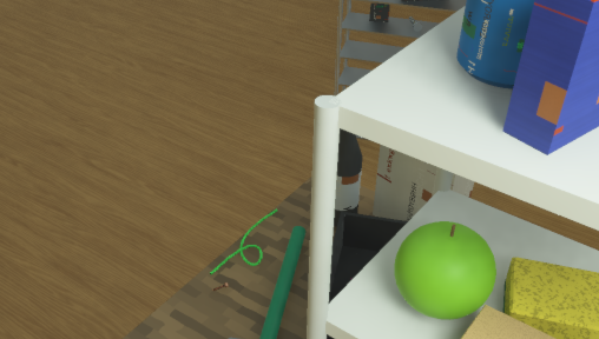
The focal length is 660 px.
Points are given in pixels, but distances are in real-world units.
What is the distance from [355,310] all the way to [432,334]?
0.204 ft

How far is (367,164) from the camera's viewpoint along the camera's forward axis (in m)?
2.921

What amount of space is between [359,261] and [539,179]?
0.813 m

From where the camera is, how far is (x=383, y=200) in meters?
1.210

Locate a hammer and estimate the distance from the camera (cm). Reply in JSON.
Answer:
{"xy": [275, 314], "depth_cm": 101.2}

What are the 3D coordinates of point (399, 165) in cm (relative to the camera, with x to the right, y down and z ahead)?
(17.1, -0.7, 114.2)

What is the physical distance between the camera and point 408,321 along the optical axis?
0.516 m

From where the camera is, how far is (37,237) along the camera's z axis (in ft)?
8.196

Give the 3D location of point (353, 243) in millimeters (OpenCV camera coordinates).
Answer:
(95, 130, 1167)

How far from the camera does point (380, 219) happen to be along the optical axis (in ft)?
3.691

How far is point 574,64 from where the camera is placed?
0.330 meters

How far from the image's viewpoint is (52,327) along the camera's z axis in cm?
213.9

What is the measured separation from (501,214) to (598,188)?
0.291 metres

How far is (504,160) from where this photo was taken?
1.176 feet

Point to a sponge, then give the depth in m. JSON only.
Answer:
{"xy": [579, 307], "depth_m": 0.491}

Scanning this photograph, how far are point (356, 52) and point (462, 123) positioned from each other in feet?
8.437
